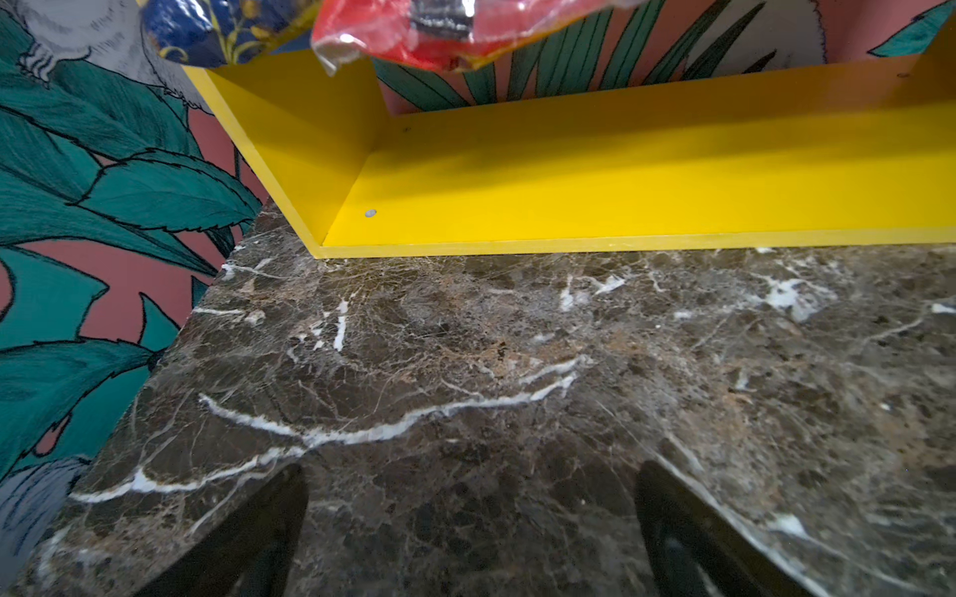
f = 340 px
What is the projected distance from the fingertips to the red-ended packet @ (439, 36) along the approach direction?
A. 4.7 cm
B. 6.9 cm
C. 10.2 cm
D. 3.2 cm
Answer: A. 4.7 cm
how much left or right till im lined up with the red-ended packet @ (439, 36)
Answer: left 0.8 cm
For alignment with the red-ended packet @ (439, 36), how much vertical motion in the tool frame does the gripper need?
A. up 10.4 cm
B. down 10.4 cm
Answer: A. up 10.4 cm
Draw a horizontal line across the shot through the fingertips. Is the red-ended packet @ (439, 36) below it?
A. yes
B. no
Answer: B. no
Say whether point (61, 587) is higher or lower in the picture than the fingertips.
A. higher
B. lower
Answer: B. lower
